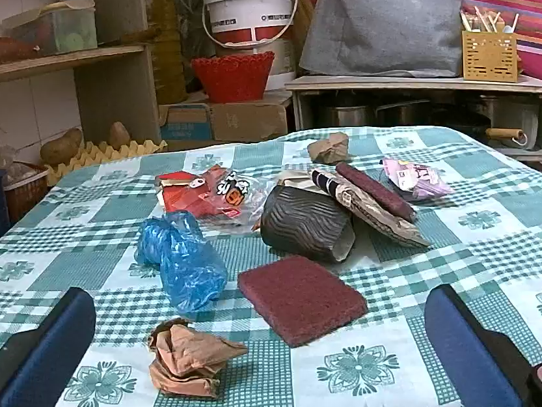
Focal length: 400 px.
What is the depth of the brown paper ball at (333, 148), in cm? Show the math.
True size ≈ 6.4 cm
Edges: (308, 149), (348, 148)
Apparent size = sqrt((348 - 308)^2 + (149 - 148)^2) = 40 px
Depth = focal length * true size / apparent size = 400 * 6.4 / 40 = 64.0 cm
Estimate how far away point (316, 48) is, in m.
1.253
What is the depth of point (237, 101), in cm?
111.0
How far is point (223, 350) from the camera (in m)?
0.227
